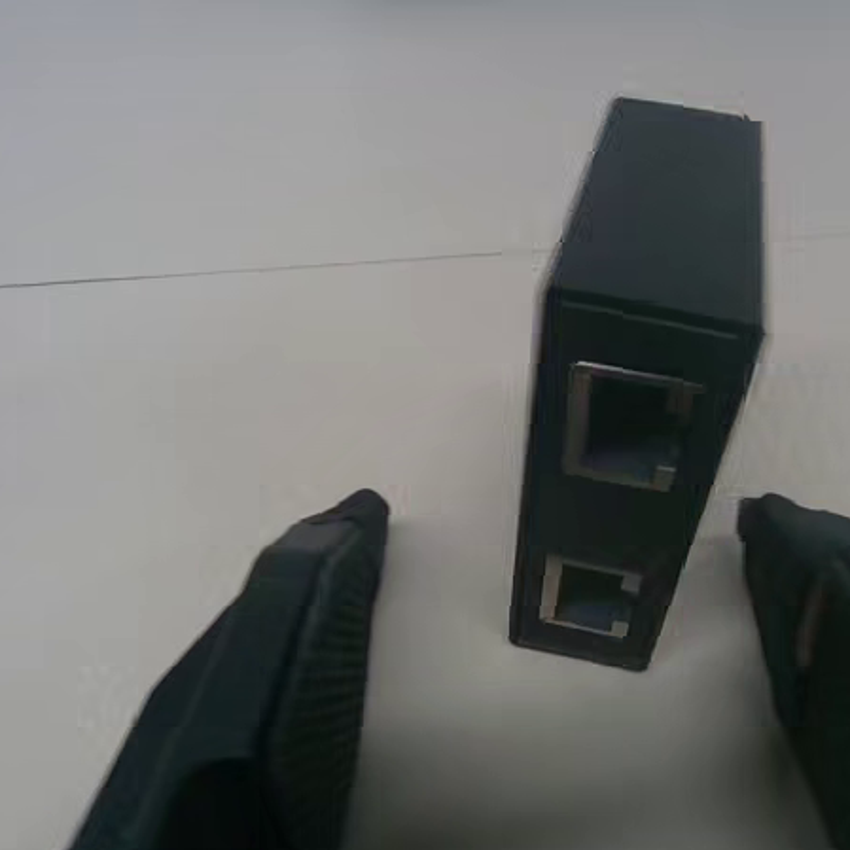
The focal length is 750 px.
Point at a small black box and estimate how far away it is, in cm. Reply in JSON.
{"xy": [650, 313], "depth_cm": 6.7}
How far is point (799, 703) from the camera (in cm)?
8.4
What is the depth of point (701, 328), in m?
0.066
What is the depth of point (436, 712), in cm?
9.6
